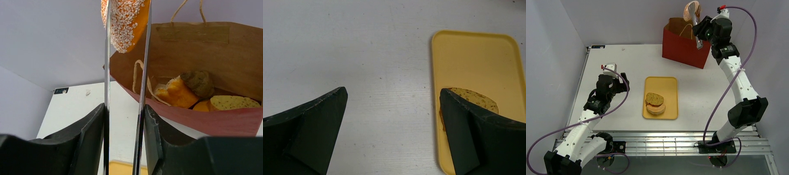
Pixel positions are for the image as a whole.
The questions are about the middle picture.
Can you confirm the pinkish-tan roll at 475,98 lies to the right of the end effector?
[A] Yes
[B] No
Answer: [A]
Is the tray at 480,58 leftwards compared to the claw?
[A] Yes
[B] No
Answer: [B]
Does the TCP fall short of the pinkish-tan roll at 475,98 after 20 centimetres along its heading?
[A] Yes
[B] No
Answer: [B]
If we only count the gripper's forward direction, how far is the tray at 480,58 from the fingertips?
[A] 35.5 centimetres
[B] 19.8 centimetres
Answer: [B]
